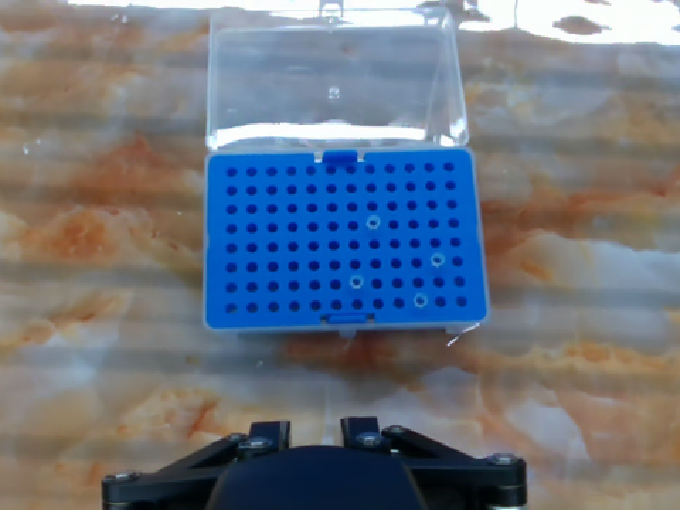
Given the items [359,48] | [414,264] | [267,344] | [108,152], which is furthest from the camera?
[359,48]

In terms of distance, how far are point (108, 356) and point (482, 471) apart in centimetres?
21.0

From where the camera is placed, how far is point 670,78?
356 millimetres

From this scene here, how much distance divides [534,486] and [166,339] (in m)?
0.182

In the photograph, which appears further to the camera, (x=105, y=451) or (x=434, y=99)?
(x=434, y=99)

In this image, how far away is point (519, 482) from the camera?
13.9cm

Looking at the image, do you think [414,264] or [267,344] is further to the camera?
[267,344]

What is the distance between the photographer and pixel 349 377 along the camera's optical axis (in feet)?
0.984

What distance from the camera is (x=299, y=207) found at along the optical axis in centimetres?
28.7

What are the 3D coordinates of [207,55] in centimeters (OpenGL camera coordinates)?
(-7.1, 10.7, -34.4)

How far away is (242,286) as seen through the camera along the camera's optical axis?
0.274 m

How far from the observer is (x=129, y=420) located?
289 millimetres

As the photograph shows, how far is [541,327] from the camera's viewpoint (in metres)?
0.313

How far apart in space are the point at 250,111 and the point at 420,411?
0.573 feet

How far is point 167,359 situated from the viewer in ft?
0.976

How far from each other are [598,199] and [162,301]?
225 millimetres

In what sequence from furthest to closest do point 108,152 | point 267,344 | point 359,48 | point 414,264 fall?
point 359,48, point 108,152, point 267,344, point 414,264

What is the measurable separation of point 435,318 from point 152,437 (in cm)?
13.8

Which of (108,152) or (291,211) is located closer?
(291,211)

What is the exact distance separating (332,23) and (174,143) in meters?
0.109

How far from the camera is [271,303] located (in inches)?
10.80

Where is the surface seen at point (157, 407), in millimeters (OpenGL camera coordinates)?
(-84, -70, -291)

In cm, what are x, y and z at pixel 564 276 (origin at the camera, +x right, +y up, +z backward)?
(11.1, -1.1, -32.1)
